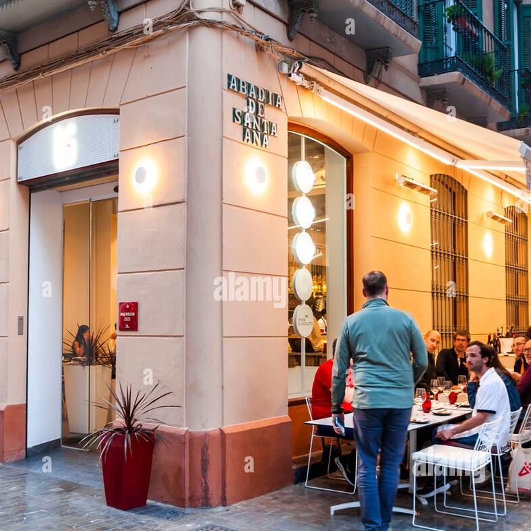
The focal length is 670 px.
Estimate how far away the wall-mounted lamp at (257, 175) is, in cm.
689.1
